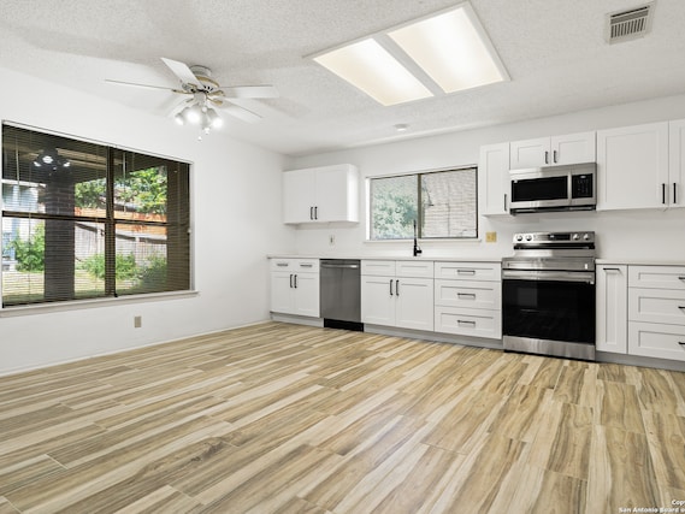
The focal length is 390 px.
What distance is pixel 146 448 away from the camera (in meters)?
1.92

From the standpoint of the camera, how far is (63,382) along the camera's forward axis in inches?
115

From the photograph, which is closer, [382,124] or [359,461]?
[359,461]

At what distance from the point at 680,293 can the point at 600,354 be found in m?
0.81

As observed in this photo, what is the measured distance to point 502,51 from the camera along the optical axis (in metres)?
2.85

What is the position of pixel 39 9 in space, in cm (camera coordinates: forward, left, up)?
(234, 183, 150)

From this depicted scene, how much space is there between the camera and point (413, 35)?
8.87 ft

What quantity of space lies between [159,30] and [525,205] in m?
3.51

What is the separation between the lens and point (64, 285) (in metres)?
3.50

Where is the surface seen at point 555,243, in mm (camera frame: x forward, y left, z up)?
(4070, -2197, 137)

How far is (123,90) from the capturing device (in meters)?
3.55

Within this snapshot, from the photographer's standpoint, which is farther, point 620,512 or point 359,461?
point 359,461

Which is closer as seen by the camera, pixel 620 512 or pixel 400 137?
pixel 620 512

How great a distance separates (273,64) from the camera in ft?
9.98

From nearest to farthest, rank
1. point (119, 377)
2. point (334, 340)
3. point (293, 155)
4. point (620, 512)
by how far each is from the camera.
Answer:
point (620, 512), point (119, 377), point (334, 340), point (293, 155)

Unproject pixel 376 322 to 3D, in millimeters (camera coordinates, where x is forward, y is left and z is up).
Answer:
(4702, -403, -779)

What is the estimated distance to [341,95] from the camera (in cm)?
365

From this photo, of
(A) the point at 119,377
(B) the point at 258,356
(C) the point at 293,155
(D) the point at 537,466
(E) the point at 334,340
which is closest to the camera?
(D) the point at 537,466

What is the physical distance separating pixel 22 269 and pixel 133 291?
98 cm

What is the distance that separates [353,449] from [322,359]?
1642 millimetres

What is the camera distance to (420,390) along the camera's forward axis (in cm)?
277

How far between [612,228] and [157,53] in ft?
14.3

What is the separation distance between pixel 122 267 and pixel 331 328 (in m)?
2.52
